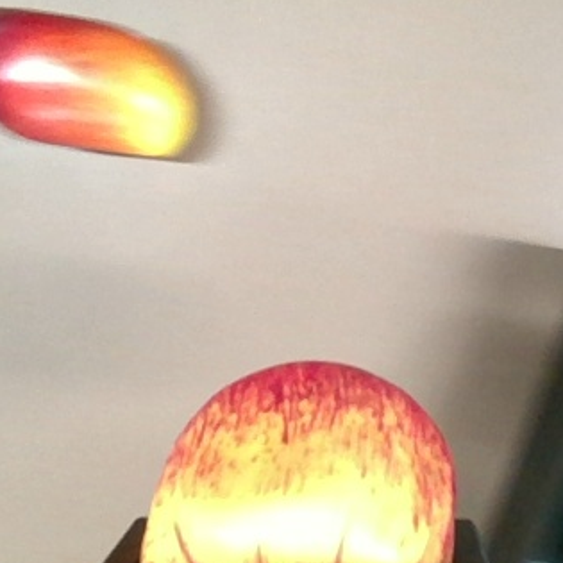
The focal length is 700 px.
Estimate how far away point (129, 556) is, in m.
0.14
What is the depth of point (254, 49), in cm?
36.9
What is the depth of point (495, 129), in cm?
37.0
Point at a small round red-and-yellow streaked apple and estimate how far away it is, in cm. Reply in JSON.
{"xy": [297, 549], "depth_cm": 11.7}
